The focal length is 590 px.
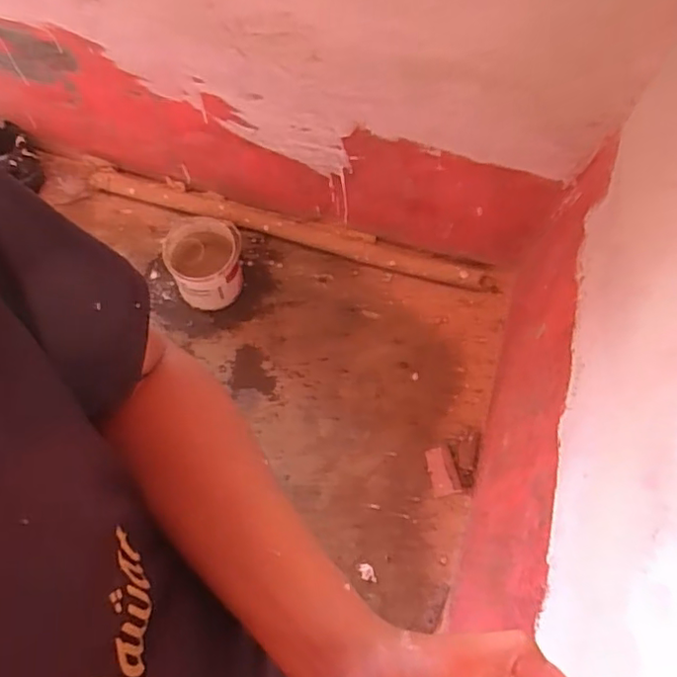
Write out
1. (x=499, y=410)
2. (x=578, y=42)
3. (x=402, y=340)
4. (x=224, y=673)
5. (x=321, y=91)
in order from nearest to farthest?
(x=224, y=673), (x=578, y=42), (x=321, y=91), (x=499, y=410), (x=402, y=340)

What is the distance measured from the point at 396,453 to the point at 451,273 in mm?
536

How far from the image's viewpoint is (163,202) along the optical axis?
172.0cm

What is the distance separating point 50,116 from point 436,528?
1499 mm

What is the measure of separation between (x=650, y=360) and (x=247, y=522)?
60.9 centimetres

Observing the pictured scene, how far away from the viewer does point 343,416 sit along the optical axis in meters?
1.52

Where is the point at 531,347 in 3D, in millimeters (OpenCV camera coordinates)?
(418, 19, 1295)

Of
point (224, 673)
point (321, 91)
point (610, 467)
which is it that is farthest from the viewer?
point (321, 91)

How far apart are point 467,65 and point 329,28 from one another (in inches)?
10.73

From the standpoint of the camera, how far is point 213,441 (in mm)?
365

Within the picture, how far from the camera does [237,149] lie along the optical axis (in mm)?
1531

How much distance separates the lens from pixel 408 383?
156.9 cm

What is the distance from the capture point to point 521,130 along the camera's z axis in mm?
1227

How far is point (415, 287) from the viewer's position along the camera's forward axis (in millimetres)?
1672

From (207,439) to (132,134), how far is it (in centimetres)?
145.2

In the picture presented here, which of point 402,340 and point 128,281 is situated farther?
point 402,340

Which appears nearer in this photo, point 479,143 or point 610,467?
point 610,467

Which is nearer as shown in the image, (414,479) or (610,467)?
(610,467)

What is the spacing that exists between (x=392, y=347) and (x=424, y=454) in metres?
0.30

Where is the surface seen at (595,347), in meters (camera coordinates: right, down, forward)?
(0.405, 0.014, 0.947)

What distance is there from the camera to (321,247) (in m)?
1.68

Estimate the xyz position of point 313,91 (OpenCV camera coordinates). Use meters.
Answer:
(-0.055, -0.536, 1.271)

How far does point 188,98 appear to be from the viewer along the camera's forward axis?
4.605 feet
